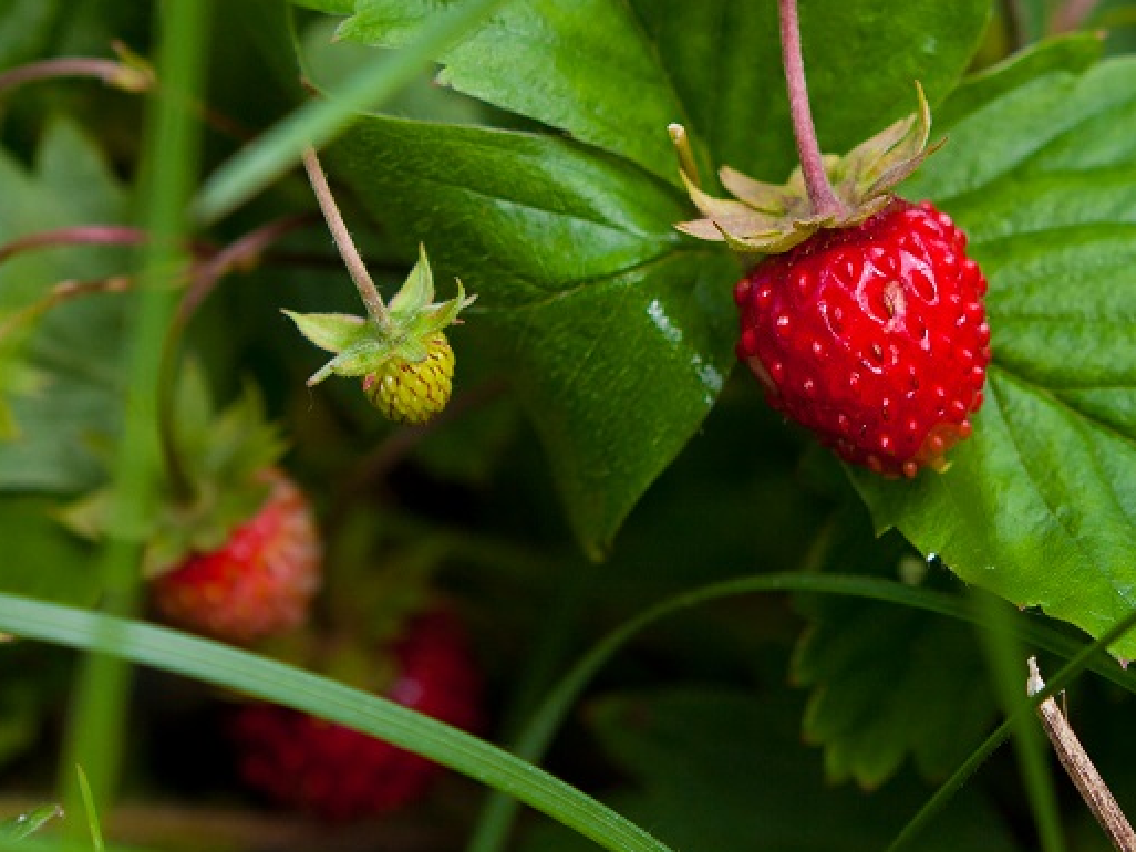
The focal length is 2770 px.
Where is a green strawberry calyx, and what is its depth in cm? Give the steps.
Position in the image: (791, 198)
Endpoints: (680, 224), (942, 142)
Span in pixels = sqrt((942 - 680)**2 + (224 - 142)**2) = 275 px
Real span ~ 1.3 cm
Distance = focal length * real span / span in pixels = 2770 * 1.3 / 275 = 13.1 cm
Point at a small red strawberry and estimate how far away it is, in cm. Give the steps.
Position in the image: (855, 302)
Endpoints: (676, 129), (940, 465)
Span in pixels = sqrt((940 - 676)**2 + (465 - 129)**2) = 427 px
Real span ~ 2.0 cm
Distance = focal length * real span / span in pixels = 2770 * 2.0 / 427 = 13.0 cm
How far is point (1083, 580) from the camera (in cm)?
13.0
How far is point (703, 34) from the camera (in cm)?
13.9
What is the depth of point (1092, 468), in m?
0.135
